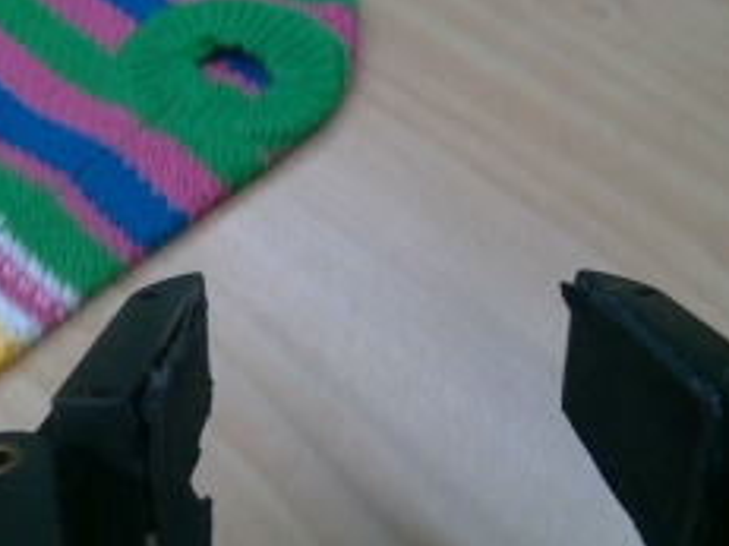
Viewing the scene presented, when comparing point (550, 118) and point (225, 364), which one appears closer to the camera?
point (225, 364)

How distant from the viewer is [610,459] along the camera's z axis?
91 mm

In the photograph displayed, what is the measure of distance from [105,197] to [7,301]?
0.04 m

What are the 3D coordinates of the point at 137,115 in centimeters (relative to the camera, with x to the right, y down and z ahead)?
(-6.6, -4.6, 19.5)

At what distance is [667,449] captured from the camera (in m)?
0.08

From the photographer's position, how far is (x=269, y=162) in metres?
0.20

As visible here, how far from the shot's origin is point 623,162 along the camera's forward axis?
20.2 centimetres

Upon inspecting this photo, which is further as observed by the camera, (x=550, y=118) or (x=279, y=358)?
(x=550, y=118)

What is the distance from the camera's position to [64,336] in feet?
0.54

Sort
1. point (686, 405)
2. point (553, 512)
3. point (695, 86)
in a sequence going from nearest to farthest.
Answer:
point (686, 405) < point (553, 512) < point (695, 86)

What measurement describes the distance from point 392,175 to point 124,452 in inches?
5.46

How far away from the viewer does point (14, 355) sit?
0.16 meters

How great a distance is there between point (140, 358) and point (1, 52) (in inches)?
6.83

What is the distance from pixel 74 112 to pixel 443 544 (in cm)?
15.3

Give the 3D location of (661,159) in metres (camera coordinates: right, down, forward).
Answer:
(0.086, -0.033, 0.203)

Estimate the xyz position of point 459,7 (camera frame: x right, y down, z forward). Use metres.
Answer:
(0.032, -0.090, 0.233)

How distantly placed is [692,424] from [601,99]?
0.529 feet

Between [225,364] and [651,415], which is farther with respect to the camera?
[225,364]

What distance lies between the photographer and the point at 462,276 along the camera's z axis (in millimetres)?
180

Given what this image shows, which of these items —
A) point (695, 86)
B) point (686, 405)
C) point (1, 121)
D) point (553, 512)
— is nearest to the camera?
point (686, 405)

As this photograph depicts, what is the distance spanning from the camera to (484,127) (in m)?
0.21

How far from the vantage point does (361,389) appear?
163 millimetres

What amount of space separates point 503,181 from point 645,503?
125 millimetres
